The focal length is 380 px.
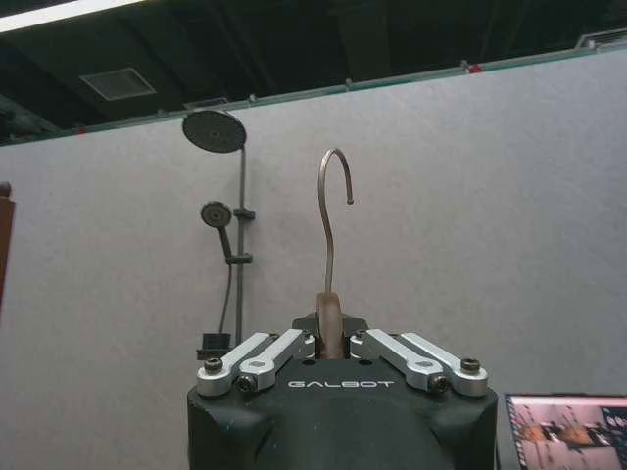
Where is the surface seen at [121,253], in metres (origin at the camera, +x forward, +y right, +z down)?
(1.752, -0.855, 0.077)

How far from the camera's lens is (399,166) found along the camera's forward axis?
1.528 metres

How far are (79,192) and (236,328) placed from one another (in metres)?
1.109

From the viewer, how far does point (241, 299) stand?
1.511 m

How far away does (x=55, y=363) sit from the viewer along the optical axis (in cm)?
171.1

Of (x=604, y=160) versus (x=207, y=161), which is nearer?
(x=604, y=160)

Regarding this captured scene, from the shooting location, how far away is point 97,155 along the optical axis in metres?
1.913

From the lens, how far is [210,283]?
5.286 ft

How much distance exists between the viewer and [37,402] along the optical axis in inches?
66.54

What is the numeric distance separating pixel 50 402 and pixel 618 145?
2501 mm

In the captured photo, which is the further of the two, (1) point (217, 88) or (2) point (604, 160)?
(1) point (217, 88)

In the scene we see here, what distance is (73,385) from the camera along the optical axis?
166.4 cm

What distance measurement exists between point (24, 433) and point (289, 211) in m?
1.523

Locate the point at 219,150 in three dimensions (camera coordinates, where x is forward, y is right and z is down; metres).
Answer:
(1.408, -0.325, -0.317)

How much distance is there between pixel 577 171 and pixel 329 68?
337.6 centimetres

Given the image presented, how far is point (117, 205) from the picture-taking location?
5.960ft

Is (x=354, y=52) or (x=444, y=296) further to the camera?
(x=354, y=52)

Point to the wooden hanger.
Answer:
(328,314)
